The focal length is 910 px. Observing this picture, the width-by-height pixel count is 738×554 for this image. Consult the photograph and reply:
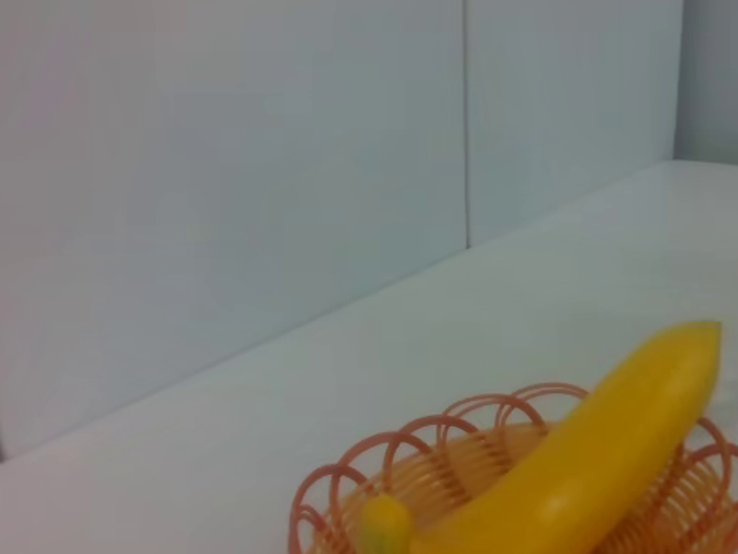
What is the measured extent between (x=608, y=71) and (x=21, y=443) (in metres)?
0.58

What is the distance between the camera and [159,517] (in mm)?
392

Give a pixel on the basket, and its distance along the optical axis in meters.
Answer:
(717, 515), 0.323 meters

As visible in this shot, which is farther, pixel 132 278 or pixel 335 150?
pixel 335 150

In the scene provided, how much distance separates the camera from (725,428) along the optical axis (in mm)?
433

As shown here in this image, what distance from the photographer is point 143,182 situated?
463 mm

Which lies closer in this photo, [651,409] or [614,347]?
[651,409]

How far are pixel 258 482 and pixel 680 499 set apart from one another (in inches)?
7.13

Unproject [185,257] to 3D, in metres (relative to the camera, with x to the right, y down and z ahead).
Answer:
(-0.099, -0.010, 0.493)

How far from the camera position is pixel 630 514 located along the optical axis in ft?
1.11

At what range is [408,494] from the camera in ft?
1.11

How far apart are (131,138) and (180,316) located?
101 mm

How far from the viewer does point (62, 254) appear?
438mm

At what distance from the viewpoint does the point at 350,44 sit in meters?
0.56

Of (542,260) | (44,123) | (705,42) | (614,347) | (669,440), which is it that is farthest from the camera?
(705,42)

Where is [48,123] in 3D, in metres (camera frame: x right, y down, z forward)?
(-0.145, -0.069, 0.419)

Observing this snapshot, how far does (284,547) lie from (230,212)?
8.19 inches

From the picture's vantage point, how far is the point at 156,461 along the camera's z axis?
1.426ft
